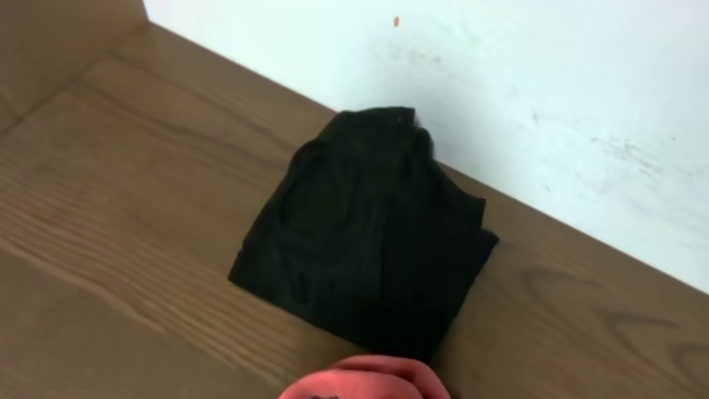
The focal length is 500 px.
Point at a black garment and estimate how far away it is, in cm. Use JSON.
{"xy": [365, 251], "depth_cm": 49.3}
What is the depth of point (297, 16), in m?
0.57
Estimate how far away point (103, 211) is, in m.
0.54
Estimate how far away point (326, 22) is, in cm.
55.8
